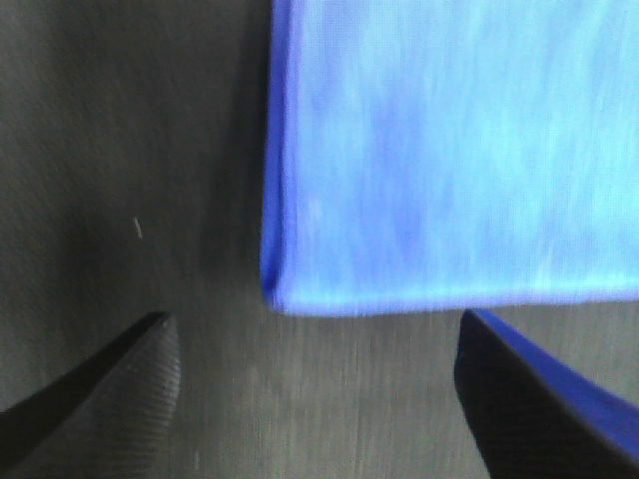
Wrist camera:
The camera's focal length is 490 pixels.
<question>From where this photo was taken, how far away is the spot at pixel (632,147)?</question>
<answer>9.3 inches</answer>
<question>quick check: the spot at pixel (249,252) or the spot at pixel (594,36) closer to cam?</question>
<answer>The spot at pixel (249,252)</answer>
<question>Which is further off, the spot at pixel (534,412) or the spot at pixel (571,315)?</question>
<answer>The spot at pixel (571,315)</answer>
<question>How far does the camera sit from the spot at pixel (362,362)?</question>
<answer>8.1 inches</answer>
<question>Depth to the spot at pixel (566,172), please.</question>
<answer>8.9 inches</answer>
